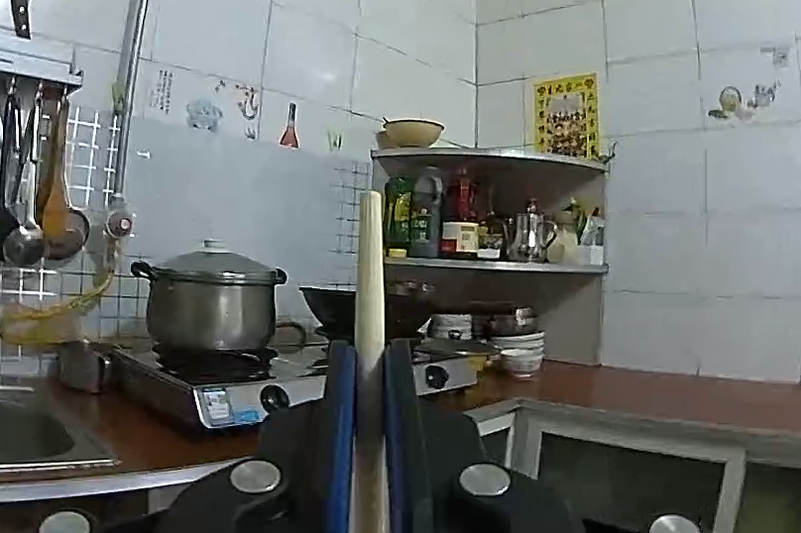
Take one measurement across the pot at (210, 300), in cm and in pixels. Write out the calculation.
Actual span ≈ 23.3 cm
Opposite edges: (149, 296), (274, 296)
Apparent span = 274 - 149 = 125 px
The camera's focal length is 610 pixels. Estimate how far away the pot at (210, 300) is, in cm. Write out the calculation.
Depth = focal length * actual span / apparent span = 610 * 23.3 / 125 = 113.7 cm
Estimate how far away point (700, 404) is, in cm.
124.7
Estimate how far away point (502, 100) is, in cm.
221.4
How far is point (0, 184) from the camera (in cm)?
103.8
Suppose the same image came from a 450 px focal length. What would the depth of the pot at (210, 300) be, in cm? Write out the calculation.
Depth = focal length * actual span / apparent span = 450 * 23.3 / 125 = 83.9 cm
